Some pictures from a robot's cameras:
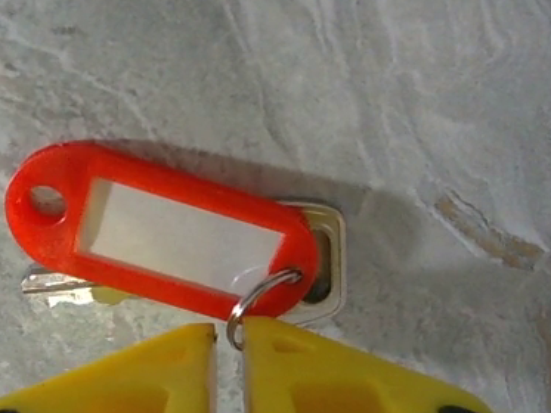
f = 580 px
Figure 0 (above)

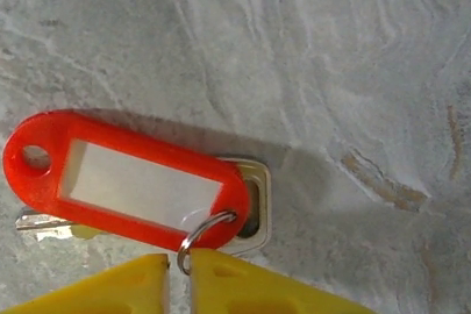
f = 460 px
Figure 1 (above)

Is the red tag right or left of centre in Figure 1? Left.
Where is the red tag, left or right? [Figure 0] Left.
